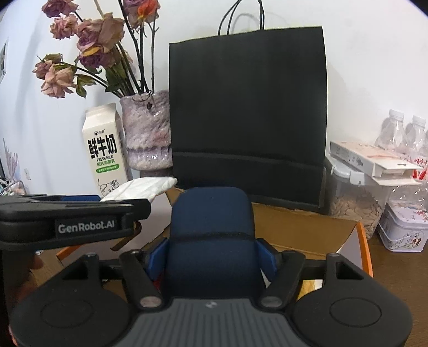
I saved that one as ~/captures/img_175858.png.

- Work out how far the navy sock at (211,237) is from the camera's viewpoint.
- 12.4 centimeters
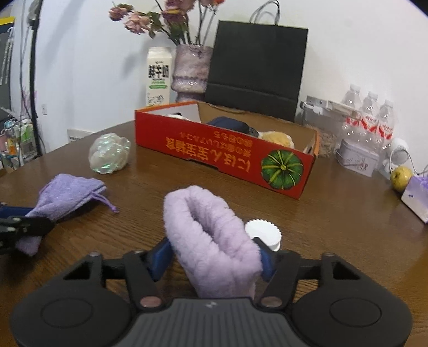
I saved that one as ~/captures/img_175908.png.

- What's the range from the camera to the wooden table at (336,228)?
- 22.6 centimeters
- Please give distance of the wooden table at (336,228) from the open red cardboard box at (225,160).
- 18.7 centimeters
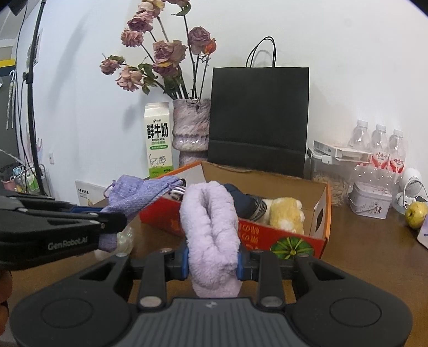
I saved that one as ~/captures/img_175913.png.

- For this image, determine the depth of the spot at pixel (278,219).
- 29.2 centimeters
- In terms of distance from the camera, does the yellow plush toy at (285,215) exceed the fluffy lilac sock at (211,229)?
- Yes
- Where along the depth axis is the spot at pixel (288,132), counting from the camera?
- 45.0 centimeters
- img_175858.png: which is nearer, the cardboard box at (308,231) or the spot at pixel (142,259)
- The spot at pixel (142,259)
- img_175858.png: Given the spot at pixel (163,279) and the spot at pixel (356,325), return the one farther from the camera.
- The spot at pixel (163,279)
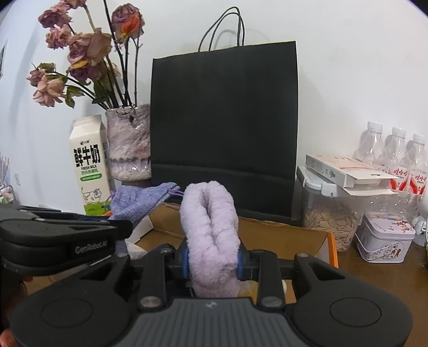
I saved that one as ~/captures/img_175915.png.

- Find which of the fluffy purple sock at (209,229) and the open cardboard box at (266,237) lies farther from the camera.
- The open cardboard box
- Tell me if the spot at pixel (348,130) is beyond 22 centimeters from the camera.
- Yes
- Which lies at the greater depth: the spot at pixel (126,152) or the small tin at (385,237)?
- The spot at pixel (126,152)
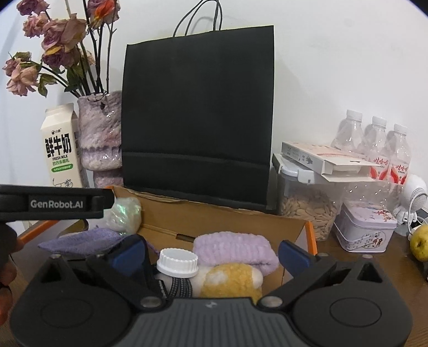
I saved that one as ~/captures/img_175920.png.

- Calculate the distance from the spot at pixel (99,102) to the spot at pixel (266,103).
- 27.8 centimeters
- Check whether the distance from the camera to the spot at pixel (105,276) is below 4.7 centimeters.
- No
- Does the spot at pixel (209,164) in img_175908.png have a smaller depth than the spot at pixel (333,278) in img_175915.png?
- No
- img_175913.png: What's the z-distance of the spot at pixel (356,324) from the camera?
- 3.4 centimeters
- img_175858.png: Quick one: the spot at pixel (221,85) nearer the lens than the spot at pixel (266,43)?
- No
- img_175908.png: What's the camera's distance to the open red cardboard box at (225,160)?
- 30.9 centimeters
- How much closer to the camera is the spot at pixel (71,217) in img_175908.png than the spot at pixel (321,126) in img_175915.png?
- 16.7 centimeters
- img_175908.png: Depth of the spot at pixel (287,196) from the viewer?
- 28.2 centimeters
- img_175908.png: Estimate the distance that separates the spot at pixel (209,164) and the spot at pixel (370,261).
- 27.7 centimeters
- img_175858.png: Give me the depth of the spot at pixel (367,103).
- 29.4 centimeters
